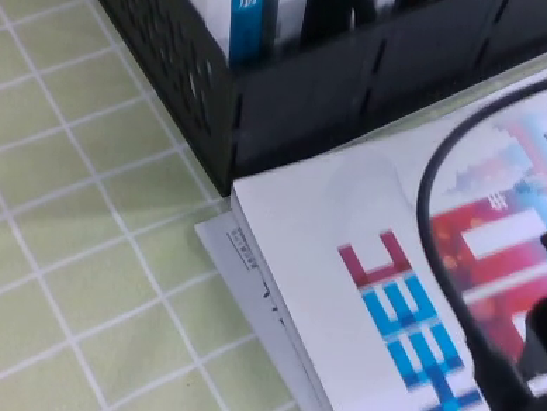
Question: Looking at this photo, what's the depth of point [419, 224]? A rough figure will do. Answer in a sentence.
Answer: The distance between the lens and point [419, 224] is 461 mm.

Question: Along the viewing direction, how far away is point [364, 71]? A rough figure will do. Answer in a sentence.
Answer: The camera depth at point [364, 71] is 438 mm.

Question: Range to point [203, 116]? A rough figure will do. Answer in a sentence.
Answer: The distance between the camera and point [203, 116] comes out to 454 mm.

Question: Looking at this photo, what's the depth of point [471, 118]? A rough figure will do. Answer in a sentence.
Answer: The camera depth at point [471, 118] is 507 mm.

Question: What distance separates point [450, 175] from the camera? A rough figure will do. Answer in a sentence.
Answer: From where the picture was taken, point [450, 175] is about 483 mm away.

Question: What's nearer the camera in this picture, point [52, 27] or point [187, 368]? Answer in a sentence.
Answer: Of point [52, 27] and point [187, 368], nearest the camera position is point [187, 368].

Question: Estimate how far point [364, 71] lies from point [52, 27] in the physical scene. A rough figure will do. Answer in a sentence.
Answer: The Euclidean distance from point [52, 27] to point [364, 71] measures 206 mm.

